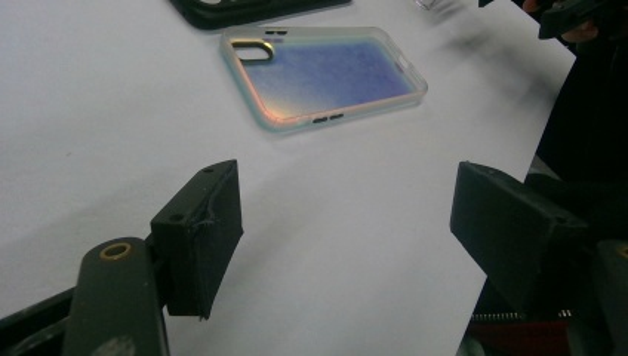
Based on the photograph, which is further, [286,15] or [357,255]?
[286,15]

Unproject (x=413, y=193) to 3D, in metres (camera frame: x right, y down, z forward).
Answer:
(0.063, 0.010, 0.202)

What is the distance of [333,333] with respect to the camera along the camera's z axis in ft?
0.462

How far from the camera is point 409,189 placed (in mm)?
203

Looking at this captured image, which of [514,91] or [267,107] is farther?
[514,91]

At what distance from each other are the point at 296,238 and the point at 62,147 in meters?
0.108

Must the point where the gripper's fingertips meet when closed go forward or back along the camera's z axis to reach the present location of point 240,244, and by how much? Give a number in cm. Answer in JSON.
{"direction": "forward", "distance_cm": 3.2}

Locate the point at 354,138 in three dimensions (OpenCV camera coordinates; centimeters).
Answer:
(2.6, -2.5, 20.5)

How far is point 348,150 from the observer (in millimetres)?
198

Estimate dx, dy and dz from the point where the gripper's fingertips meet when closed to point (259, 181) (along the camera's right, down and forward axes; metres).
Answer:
(-0.037, 0.000, 0.051)

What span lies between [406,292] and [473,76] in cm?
23.9

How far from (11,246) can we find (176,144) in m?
0.071

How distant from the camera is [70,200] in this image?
0.125m

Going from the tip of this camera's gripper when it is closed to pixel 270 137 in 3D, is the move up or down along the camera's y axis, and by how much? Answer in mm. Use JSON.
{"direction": "up", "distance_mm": 25}

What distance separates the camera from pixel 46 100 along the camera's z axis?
141 millimetres

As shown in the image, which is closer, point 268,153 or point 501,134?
point 268,153

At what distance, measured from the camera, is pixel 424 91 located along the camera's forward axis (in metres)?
0.258

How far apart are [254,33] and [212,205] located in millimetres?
172

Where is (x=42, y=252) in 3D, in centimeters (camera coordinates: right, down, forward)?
(-9.7, 2.7, 11.4)

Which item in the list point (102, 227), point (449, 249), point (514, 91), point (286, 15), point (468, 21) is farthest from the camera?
point (468, 21)

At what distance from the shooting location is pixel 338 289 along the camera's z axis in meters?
0.151

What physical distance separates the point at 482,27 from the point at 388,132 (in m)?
0.260

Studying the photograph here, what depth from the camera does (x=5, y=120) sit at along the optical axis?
130 millimetres

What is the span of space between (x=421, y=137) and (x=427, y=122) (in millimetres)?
19

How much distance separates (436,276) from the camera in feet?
0.581

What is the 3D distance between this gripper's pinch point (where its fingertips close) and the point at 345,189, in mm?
72

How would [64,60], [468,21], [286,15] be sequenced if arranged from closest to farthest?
[64,60]
[286,15]
[468,21]
